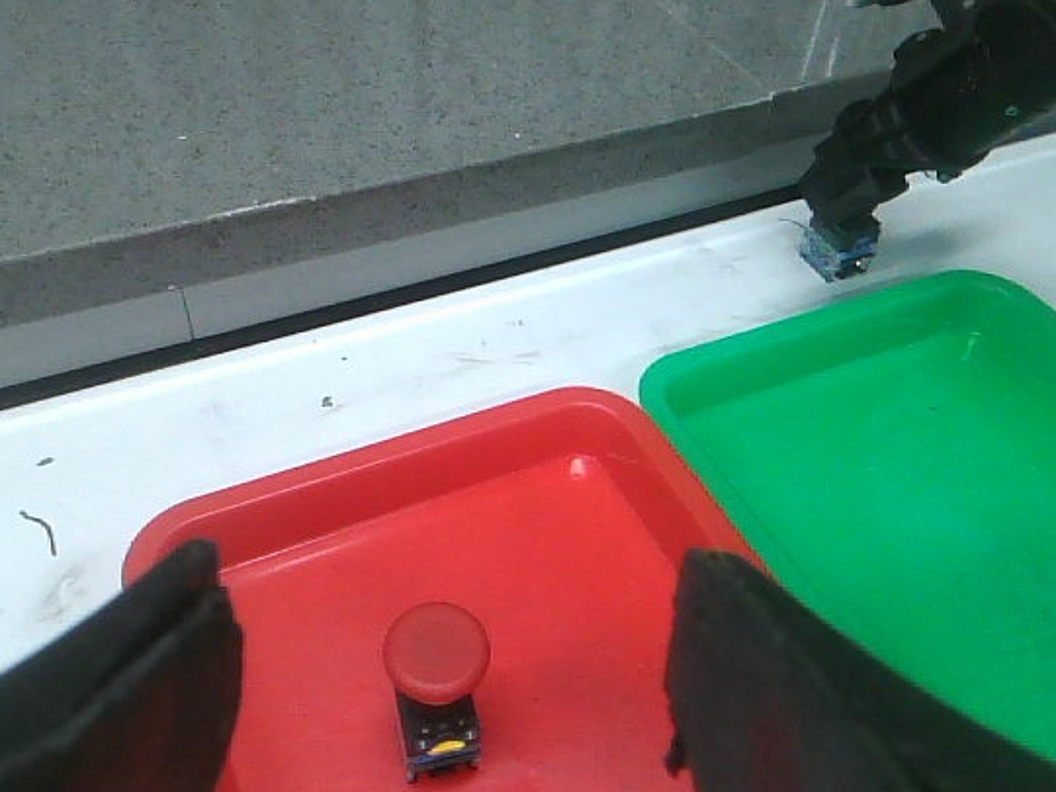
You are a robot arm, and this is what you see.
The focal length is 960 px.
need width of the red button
3.6 centimetres
